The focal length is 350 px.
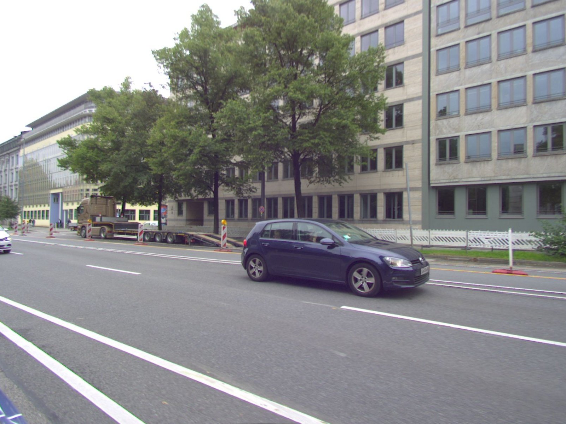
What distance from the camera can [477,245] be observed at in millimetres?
21586

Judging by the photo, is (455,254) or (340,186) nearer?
(455,254)

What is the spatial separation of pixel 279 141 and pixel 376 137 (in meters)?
8.77

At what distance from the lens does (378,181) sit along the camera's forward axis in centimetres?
2710

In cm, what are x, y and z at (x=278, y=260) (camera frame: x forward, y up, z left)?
(777, -103, 11)

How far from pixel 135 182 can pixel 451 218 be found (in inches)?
970

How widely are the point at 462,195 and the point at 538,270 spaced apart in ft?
40.4

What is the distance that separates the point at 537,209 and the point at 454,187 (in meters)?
4.70

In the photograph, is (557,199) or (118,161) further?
(118,161)

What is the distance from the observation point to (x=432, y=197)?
81.7ft

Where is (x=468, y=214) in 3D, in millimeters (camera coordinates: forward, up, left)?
(23670, -179, -12065)

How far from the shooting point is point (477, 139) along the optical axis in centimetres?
2311

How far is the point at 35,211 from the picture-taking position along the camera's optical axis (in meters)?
76.6

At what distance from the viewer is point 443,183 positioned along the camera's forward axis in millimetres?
24263

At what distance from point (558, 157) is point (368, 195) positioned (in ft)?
41.1

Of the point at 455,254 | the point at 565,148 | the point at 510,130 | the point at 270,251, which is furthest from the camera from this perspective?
the point at 510,130

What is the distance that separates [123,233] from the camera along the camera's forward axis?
2844 centimetres

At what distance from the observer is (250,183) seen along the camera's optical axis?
35340 mm

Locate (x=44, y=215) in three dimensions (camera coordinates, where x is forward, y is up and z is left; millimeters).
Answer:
(71833, -633, 50266)

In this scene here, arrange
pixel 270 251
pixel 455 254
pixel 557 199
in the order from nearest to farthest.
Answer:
1. pixel 270 251
2. pixel 455 254
3. pixel 557 199

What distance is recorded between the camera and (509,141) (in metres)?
26.7

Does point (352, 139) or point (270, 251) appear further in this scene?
point (352, 139)

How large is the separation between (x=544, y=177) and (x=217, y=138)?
1996 cm
